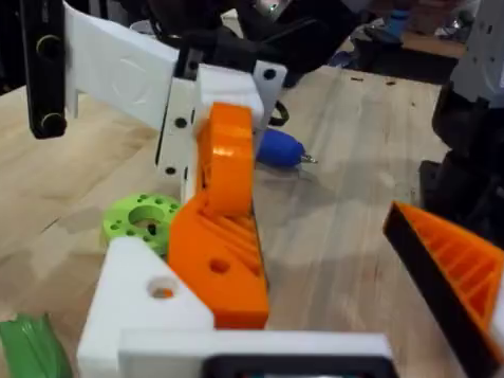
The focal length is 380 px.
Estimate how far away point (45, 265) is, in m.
0.376
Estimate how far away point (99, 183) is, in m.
0.488
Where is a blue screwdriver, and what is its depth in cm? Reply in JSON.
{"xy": [282, 154], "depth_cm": 51.3}
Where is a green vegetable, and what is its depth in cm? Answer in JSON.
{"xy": [38, 363], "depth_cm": 26.1}
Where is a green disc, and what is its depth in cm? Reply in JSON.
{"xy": [140, 216], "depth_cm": 42.5}
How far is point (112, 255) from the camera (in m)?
0.147
